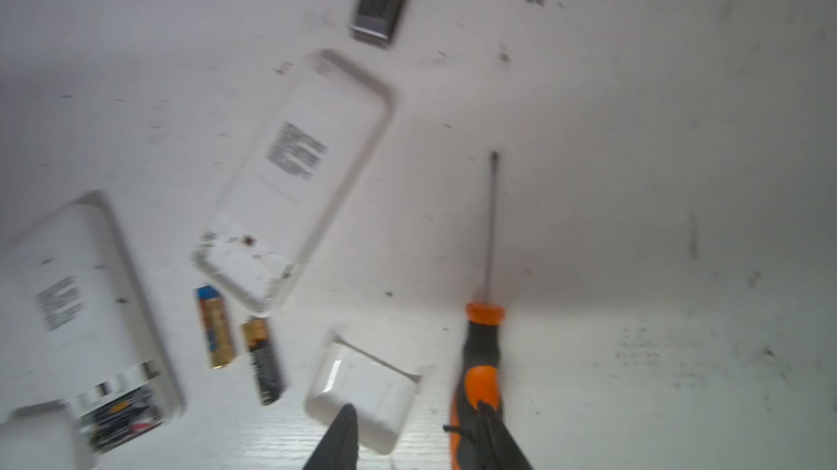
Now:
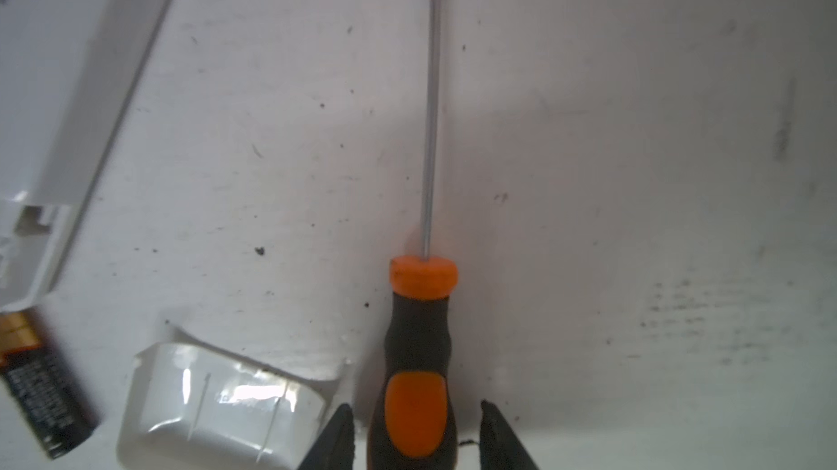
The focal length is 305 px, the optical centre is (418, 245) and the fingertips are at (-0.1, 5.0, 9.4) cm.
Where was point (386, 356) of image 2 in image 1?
[463, 356]
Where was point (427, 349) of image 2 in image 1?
[488, 353]
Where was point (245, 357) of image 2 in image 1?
[373, 356]
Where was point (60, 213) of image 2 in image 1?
[297, 268]
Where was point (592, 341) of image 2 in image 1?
[584, 363]
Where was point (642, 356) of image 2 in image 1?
[619, 376]
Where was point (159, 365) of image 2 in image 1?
[328, 355]
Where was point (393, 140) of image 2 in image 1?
[464, 238]
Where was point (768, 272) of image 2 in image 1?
[697, 327]
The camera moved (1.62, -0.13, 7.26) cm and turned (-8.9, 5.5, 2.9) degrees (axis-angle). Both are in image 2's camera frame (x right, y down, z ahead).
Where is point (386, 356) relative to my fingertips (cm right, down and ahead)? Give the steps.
Match in image 1: (463, 356)
Lens distortion: small, but non-square pixels can throw off triangulation
Depth ≈ 8.5 cm
Right of the camera ≈ -0.9 cm
Down from the camera ≈ 2.9 cm
From the fingertips = (right, down, depth) - fingertips = (-0.9, 2.9, 8.5) - (-0.1, 5.0, 9.4) = (-0.8, -2.1, -0.9) cm
Between the fingers? no
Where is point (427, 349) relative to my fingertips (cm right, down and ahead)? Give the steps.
Match in image 1: (488, 353)
Lens distortion: small, but non-square pixels can throw off triangulation
Depth ≈ 8.1 cm
Right of the camera ≈ 0.2 cm
Down from the camera ≈ 2.6 cm
From the fingertips = (right, down, depth) - fingertips = (0.2, 2.6, 8.1) - (-0.1, 5.0, 9.4) = (0.3, -2.4, -1.3) cm
Between the fingers? no
